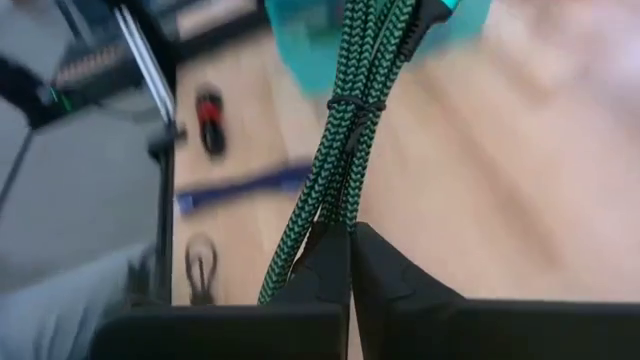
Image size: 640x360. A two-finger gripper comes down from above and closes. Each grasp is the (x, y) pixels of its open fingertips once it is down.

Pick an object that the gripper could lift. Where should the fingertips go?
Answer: [[196, 128], [228, 114]]

